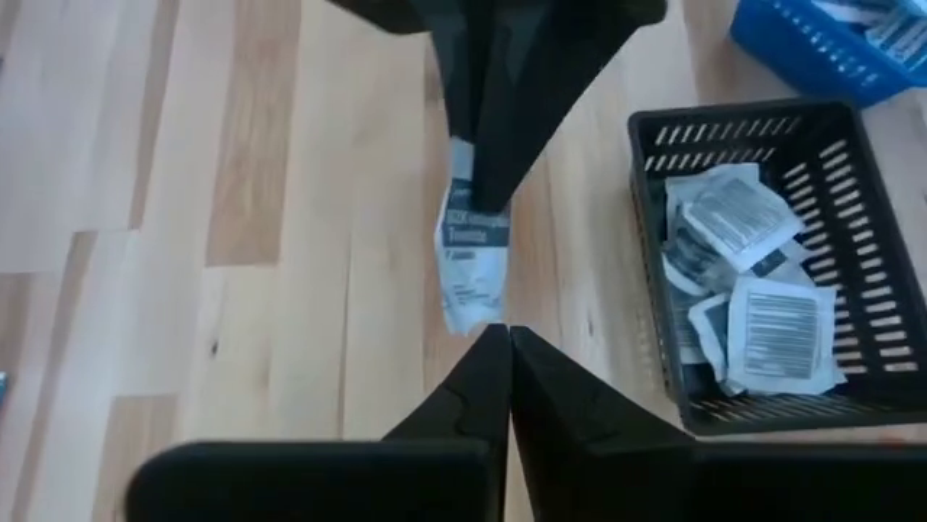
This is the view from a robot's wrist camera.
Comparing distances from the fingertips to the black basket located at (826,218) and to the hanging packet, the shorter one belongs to the hanging packet.
